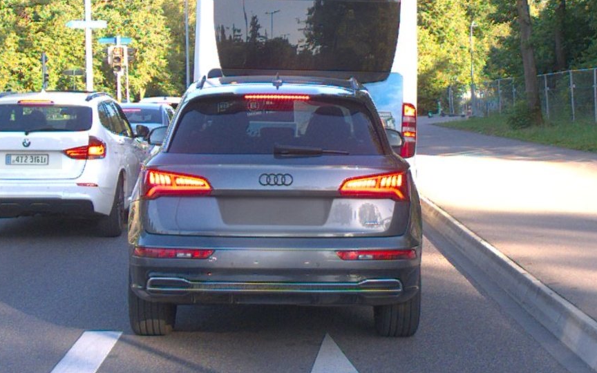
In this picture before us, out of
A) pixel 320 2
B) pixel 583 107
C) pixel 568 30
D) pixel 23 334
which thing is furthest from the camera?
pixel 568 30

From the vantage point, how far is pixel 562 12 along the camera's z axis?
51856 mm

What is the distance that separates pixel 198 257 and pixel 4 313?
7.14 ft

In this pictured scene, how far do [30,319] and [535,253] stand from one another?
444 centimetres

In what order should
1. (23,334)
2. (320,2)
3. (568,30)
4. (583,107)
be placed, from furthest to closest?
(568,30), (583,107), (320,2), (23,334)

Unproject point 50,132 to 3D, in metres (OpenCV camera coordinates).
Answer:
(-2.58, -0.53, 11.61)

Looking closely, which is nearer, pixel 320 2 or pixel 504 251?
pixel 504 251

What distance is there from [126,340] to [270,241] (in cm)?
103

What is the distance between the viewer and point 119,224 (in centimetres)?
1221

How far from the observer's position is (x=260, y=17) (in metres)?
12.2

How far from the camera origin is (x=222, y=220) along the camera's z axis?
21.7 feet

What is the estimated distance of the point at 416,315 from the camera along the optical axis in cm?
706

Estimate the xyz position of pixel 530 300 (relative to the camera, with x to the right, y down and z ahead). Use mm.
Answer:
(1751, 819, 8491)

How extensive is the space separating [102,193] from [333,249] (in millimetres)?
5682

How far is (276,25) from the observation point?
12.2 meters

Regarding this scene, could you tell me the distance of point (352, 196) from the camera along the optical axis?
6.64m

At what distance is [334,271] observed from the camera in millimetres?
6562

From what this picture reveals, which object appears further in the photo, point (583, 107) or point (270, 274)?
point (583, 107)

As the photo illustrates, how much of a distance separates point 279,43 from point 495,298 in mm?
4544

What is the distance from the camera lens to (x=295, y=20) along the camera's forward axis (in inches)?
481

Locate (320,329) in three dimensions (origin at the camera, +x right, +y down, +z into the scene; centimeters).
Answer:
(15, 88, 734)

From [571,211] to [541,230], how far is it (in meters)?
1.72

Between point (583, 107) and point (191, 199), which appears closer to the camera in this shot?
point (191, 199)
